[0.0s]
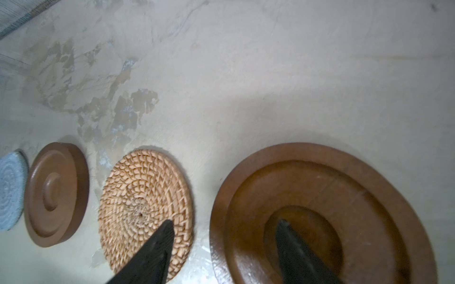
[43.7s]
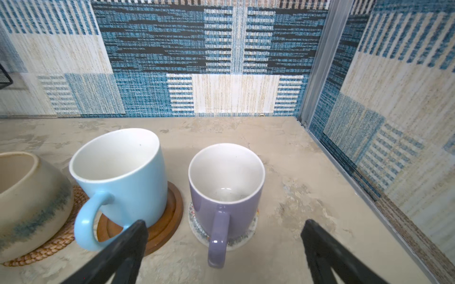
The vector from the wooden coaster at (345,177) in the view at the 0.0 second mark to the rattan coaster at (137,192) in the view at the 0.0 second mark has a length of 15.5 cm.
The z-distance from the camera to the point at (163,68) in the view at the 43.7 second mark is 43.9 cm.
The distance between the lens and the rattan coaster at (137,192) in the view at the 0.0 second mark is 14.3 cm.
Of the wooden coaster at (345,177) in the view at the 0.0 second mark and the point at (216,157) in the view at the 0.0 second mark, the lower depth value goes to the wooden coaster at (345,177) in the view at the 0.0 second mark.
